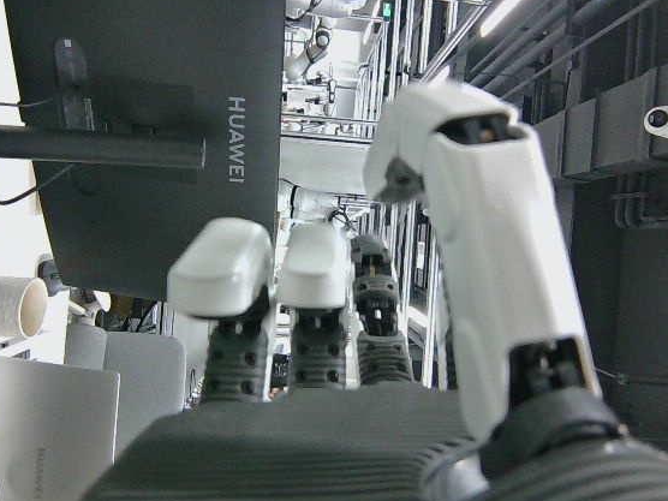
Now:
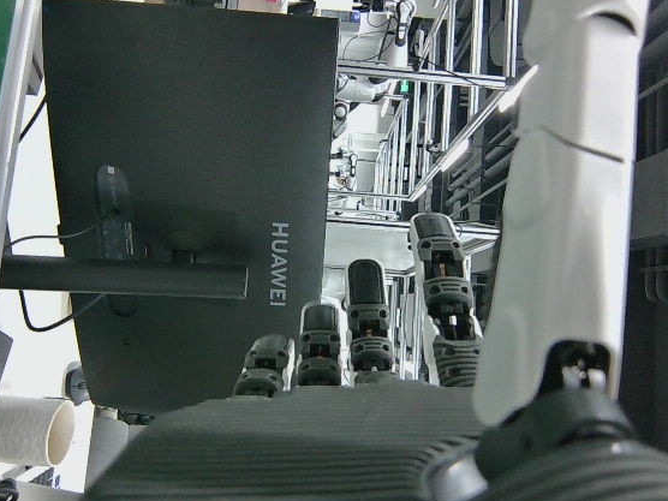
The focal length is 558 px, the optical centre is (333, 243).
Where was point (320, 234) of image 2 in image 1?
[275, 109]
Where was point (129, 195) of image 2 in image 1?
[87, 68]
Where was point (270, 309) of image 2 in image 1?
[230, 185]
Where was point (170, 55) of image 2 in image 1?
out of view
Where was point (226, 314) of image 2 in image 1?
[187, 190]
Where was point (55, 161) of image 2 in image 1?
[11, 34]
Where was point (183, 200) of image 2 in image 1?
[140, 73]
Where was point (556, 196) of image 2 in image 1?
moved
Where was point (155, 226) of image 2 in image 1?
[114, 101]
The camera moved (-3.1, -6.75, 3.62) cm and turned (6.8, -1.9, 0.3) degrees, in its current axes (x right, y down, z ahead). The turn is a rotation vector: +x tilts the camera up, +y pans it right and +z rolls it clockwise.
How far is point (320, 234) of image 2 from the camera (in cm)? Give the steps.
Same point in image 1: (275, 109)
Lens distortion: small
Corrected for the turn = (275, 109) rotated by (-6.8, 1.9, -0.3) degrees = (294, 178)
Shift in y = 178 − 234 = -56 px
Pixels from centre = 178 − 243 = -65 px
Depth = (focal length × move down − pixels from centre × move ahead) / shift = (558 × (-6.75) − (-65) × 3.62) / (-56) = (-3766.5 − (-235.3)) / (-56) = -3531.2 / (-56) = 63.1 cm
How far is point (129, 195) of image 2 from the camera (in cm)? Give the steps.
Same point in image 1: (87, 68)
Lens distortion: small
Corrected for the turn = (87, 68) rotated by (-6.8, 1.9, -0.3) degrees = (115, 141)
Shift in y = 141 − 195 = -54 px
Pixels from centre = 141 − 243 = -102 px
Depth = (focal length × move down − pixels from centre × move ahead) / shift = (558 × (-6.75) − (-102) × 3.62) / (-54) = (-3766.5 − (-369.24)) / (-54) = -3397.26 / (-54) = 62.9 cm
